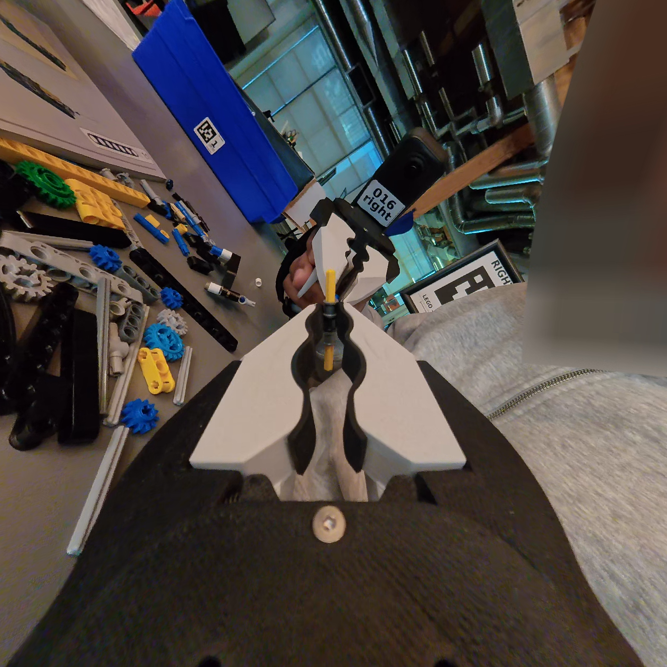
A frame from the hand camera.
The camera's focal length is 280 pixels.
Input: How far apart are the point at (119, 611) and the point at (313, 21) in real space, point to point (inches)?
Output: 288.5 in
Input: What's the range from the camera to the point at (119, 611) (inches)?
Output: 1.6 in
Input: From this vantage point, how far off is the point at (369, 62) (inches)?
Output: 165.5 in
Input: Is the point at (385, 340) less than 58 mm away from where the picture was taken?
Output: nope
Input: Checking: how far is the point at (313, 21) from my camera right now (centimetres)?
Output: 488.8 cm
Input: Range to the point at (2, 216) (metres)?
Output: 0.106 m
